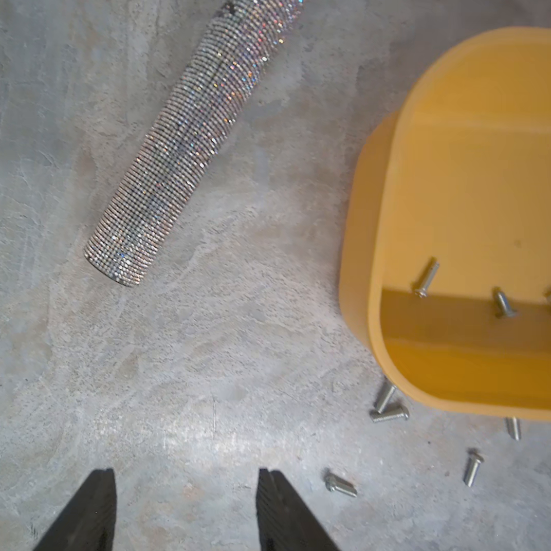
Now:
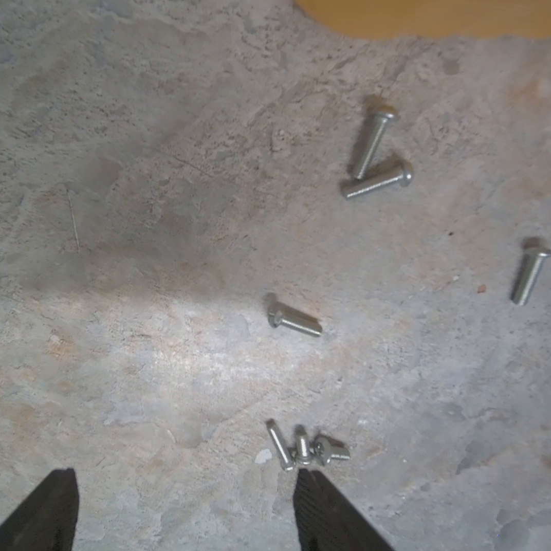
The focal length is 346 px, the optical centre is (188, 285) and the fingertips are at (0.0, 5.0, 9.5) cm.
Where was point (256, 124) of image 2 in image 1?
[324, 377]
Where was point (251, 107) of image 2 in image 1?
[322, 369]
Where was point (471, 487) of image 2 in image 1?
out of view
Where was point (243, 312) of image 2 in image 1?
[309, 478]
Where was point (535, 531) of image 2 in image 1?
out of view
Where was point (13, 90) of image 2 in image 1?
[193, 348]
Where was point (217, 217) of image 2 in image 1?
[299, 422]
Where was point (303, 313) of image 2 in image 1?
[345, 481]
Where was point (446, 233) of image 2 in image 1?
[426, 442]
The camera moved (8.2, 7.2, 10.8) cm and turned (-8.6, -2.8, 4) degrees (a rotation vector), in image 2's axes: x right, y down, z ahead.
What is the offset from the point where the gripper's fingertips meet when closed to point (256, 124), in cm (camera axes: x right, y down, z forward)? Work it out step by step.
Match in image 1: (324, 377)
Lens distortion: small, but non-square pixels can throw off triangulation
Estimated depth ≈ 12.9 cm
Right of the camera ≈ 2.5 cm
Down from the camera ≈ -5.6 cm
From the fingertips = (right, down, depth) - fingertips = (2.5, -5.6, 12.9) - (0.0, 5.0, 9.5) = (2.5, -10.6, 3.4) cm
Between the fingers? no
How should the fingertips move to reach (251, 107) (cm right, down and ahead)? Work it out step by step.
Match in image 1: (322, 369)
Lens distortion: small, but non-square pixels can throw off triangulation
Estimated depth ≈ 12.7 cm
Right of the camera ≈ 2.3 cm
Down from the camera ≈ -6.1 cm
From the fingertips = (right, down, depth) - fingertips = (2.3, -6.1, 12.7) - (0.0, 5.0, 9.5) = (2.3, -11.1, 3.2) cm
Between the fingers? no
